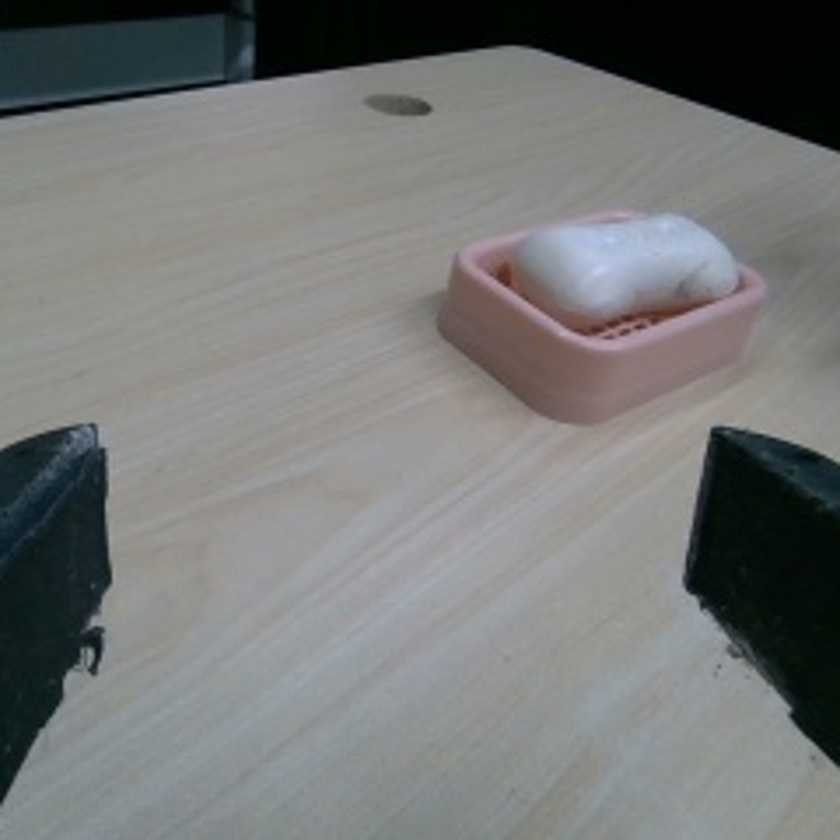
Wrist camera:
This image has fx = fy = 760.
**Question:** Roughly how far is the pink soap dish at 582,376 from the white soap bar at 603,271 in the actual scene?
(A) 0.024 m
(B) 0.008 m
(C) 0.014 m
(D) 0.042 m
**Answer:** D

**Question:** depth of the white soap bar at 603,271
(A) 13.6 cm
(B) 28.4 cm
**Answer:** B

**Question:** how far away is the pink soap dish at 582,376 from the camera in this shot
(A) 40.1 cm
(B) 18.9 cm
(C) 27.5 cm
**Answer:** C

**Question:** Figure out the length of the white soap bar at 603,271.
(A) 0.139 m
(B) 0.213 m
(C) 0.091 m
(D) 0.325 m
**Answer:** C

